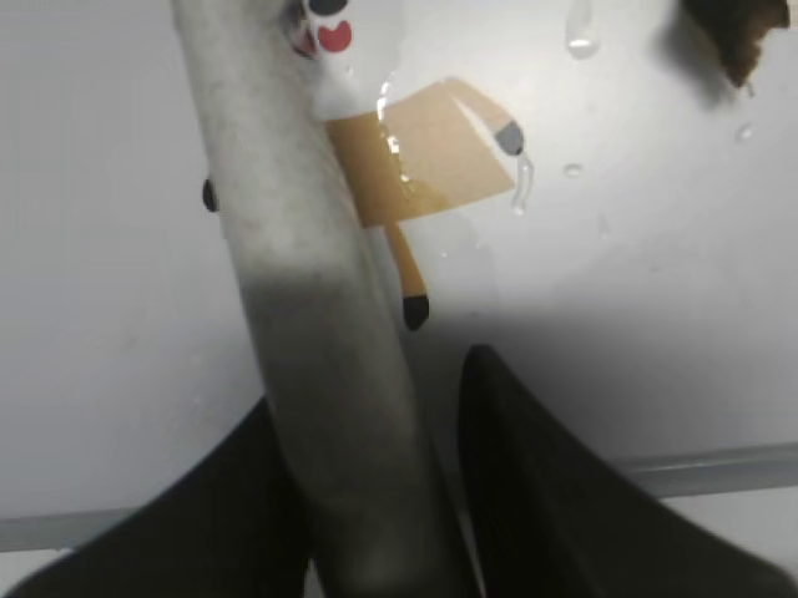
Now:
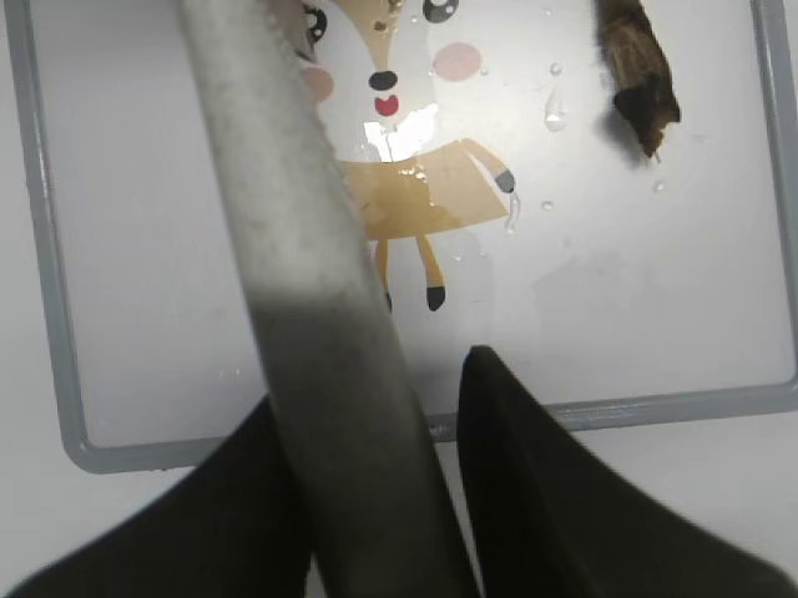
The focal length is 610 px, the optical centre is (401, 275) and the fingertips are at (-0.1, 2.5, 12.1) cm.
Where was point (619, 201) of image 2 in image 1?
[686, 160]
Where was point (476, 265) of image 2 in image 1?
[471, 263]
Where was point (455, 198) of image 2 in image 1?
[438, 167]
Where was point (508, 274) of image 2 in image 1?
[518, 274]
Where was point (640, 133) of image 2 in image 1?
[723, 49]
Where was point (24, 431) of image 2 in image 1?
out of view
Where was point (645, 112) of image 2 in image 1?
[731, 12]
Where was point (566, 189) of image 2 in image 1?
[602, 145]
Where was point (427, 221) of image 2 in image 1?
[398, 202]
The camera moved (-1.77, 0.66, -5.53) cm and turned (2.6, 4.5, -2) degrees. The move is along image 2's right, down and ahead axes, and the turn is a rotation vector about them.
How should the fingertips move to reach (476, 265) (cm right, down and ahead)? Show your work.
Same point in image 1: (471, 263)
Lens distortion: small
Without the rotation = (471, 263) rotated by (-2.6, -4.5, 2) degrees = (423, 292)
Parallax in x = 423 - 476 = -53 px
Pixels from centre = 423 - 401 = 22 px
Depth = (focal length × move right - pixels from centre × move ahead) / parallax = (610 × (-1.77) - 22 × (-5.53)) / (-53) = (-1079.7 - (-121.66)) / (-53) = -958.04 / (-53) = 18.1 cm
Right of the camera = (x - centre x) × depth / focal length = (476 - 401) × 18.1 / 610 = 2.2 cm
Down from the camera = (y - centre y) × depth / focal length = (265 - 275) × 18.1 / 610 = -0.3 cm
Offset = (right, down, depth) - fingertips = (2.2, -0.3, 18.1) - (-0.1, 2.5, 12.1) = (2.3, -2.8, 6.0) cm
Would the fingertips close on that exact spot? no
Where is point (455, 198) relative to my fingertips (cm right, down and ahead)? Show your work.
Same point in image 1: (438, 167)
Lens distortion: small
Without the rotation = (438, 167) rotated by (-2.6, -4.5, 2) degrees = (393, 196)
Parallax in x = 393 - 455 = -62 px
Pixels from centre = 393 - 401 = -8 px
Depth = (focal length × move right - pixels from centre × move ahead) / parallax = (610 × (-1.77) - (-8) × (-5.53)) / (-62) = (-1079.7 - 44.24) / (-62) = -1123.94 / (-62) = 18.1 cm
Right of the camera = (x - centre x) × depth / focal length = (455 - 401) × 18.1 / 610 = 1.6 cm
Down from the camera = (y - centre y) × depth / focal length = (198 - 275) × 18.1 / 610 = -2.3 cm
Offset = (right, down, depth) - fingertips = (1.6, -2.3, 18.1) - (-0.1, 2.5, 12.1) = (1.7, -4.8, 6.0) cm
Would the fingertips close on that exact spot? no
